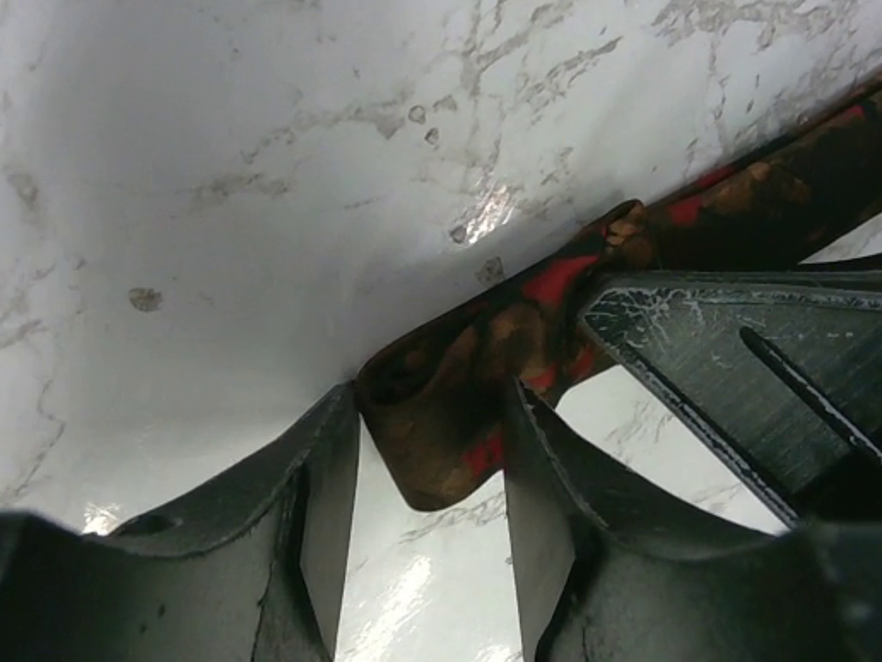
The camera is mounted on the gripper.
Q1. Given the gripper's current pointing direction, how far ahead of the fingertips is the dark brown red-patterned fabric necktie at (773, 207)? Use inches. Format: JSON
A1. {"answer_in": 2}

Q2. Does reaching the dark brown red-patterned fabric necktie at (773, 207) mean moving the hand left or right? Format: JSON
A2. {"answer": "right"}

